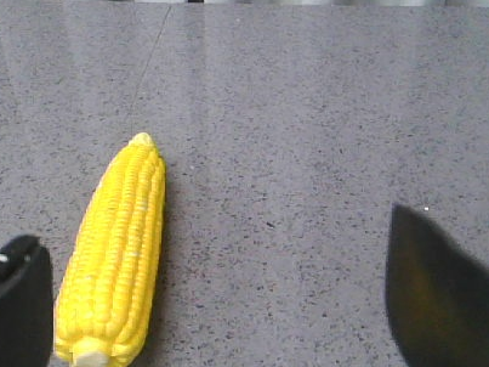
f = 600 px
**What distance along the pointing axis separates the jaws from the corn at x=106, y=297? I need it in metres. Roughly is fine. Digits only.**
0.14

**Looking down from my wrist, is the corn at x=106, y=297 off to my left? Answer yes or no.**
Yes

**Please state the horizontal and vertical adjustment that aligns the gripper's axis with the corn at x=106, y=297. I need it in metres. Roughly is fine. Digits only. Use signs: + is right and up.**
[-0.05, -0.12]

